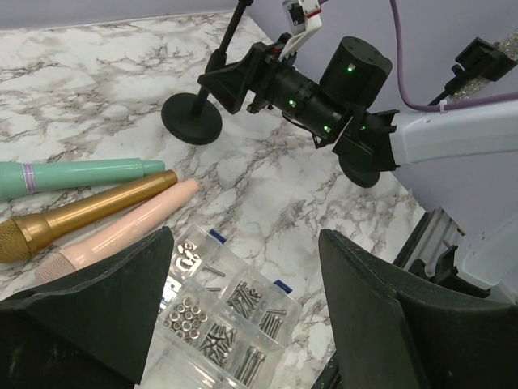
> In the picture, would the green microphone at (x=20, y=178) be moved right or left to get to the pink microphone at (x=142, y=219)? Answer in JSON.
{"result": "right"}
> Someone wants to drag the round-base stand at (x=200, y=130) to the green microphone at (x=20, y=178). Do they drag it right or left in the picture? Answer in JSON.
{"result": "left"}
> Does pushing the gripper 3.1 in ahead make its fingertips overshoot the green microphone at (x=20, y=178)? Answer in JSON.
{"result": false}
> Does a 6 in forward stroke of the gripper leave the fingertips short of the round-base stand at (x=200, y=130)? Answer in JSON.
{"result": true}
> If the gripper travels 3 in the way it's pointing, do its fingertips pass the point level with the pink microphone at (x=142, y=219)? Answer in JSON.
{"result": false}
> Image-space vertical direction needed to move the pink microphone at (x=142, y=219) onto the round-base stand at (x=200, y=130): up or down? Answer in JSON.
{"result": "up"}
